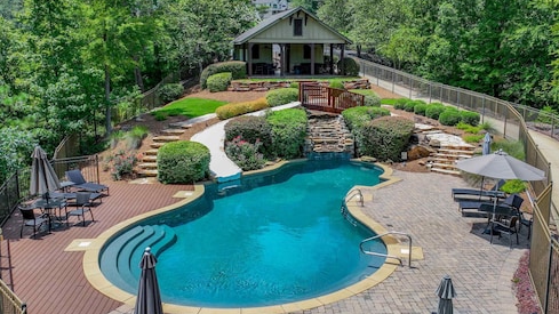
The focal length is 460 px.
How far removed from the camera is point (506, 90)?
3232 centimetres

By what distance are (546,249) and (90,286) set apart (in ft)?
29.9

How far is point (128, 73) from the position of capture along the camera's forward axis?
36.1m

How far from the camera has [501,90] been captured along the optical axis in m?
34.0

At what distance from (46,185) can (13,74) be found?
1222 centimetres

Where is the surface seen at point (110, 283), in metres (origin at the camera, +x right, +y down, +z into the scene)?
(-3.64, 2.72, 10.19)

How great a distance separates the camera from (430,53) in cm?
3408

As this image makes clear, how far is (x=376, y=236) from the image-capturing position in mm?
11973

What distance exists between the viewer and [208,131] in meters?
23.0

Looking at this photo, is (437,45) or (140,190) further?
(437,45)

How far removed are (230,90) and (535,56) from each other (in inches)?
838

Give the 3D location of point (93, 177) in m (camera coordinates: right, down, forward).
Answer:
(-7.33, 0.80, 18.49)

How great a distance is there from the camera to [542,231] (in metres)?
8.81

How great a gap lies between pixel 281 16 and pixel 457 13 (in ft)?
45.0

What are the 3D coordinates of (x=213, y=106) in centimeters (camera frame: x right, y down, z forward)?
(-411, -314, 2874)

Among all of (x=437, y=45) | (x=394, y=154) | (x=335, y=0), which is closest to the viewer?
(x=394, y=154)

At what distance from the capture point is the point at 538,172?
1184 centimetres

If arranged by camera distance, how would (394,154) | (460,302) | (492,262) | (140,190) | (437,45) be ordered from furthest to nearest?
(437,45)
(394,154)
(140,190)
(492,262)
(460,302)

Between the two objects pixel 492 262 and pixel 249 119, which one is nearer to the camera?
pixel 492 262

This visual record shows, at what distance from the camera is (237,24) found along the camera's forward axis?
135 ft

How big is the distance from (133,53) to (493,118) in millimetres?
18329

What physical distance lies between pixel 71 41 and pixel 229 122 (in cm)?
782

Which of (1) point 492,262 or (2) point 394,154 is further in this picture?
(2) point 394,154
